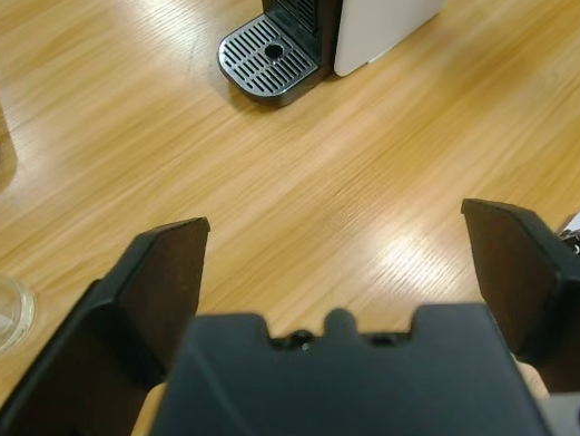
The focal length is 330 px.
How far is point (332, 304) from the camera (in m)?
0.296
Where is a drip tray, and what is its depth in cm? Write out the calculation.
Location: (259, 57)
Edge pixels: (233, 32), (293, 90)
Apparent size = sqrt((293 - 233)^2 + (90 - 32)^2) = 83 px
Real size ≈ 8.5 cm
Distance = focal length * real size / apparent size = 330 * 8.5 / 83 = 33.8 cm
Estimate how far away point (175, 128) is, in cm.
32.2
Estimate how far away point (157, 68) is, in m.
0.336
